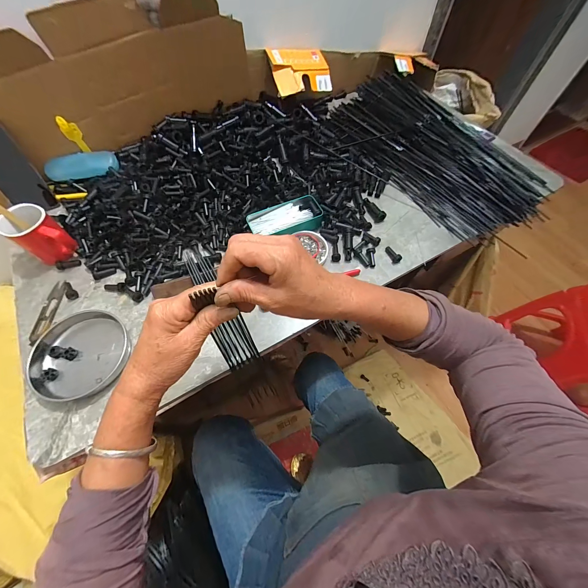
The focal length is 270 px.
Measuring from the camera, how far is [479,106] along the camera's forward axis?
2.773 ft

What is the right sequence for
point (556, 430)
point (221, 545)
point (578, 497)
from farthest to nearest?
point (221, 545), point (556, 430), point (578, 497)

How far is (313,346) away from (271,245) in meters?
1.163

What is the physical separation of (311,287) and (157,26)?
652 mm

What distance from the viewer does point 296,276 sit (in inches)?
8.92

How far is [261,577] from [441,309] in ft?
1.695

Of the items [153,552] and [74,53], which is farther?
[153,552]

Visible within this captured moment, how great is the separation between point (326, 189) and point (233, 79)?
1.209ft

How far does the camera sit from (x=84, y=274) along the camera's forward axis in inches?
20.44

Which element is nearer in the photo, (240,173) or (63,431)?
(63,431)

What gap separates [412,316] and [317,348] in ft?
3.558

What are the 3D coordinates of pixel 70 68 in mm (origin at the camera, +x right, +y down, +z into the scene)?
(-440, -443, 522)

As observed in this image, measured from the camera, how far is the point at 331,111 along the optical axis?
2.608 ft

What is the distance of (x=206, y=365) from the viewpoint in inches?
17.12

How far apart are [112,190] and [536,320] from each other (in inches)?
83.20

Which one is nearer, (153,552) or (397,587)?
(397,587)

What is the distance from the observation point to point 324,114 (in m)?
0.806

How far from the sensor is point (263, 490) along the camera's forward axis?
1.738 feet

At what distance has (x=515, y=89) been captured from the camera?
166.8 centimetres

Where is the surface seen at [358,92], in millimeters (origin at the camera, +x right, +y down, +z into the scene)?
(197, -617, 813)

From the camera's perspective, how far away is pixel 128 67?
55.8 cm

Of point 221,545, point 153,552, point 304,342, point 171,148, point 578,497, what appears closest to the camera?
point 578,497

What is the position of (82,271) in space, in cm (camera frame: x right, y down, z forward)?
(-41.8, -4.5, 52.4)
